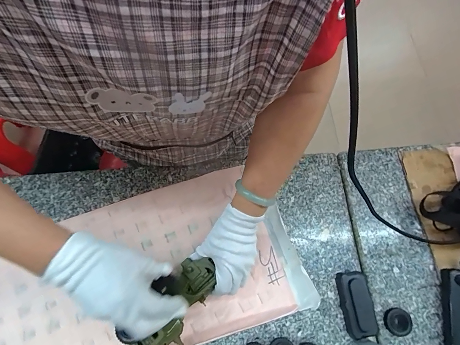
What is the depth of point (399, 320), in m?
0.432
